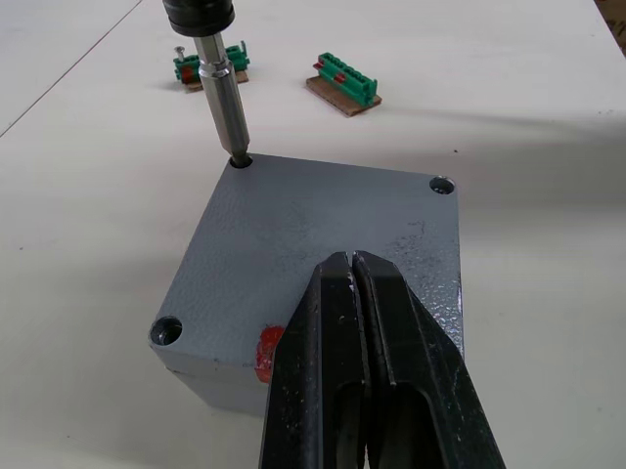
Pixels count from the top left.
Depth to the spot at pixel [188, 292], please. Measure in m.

0.098 m

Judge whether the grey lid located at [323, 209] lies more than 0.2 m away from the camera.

no

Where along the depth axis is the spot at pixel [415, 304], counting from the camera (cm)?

7.5 cm

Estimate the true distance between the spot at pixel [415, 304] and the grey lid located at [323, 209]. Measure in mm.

49 mm

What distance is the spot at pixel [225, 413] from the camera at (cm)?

12.5 cm

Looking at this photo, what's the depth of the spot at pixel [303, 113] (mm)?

231 mm

